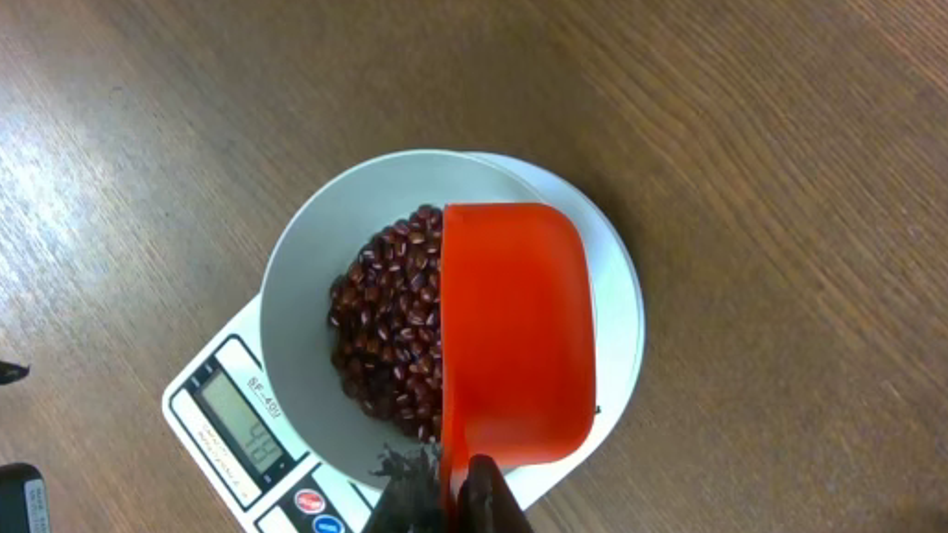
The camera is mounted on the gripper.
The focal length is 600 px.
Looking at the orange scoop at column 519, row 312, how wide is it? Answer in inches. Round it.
~1 inch
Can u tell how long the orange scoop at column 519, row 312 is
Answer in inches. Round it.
~2 inches
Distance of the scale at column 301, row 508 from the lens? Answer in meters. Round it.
~0.28 meters
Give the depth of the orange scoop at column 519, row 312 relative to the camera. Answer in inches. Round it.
~4 inches
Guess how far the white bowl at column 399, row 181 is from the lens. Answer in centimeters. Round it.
~23 centimeters
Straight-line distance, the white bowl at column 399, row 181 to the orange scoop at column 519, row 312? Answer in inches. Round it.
~5 inches
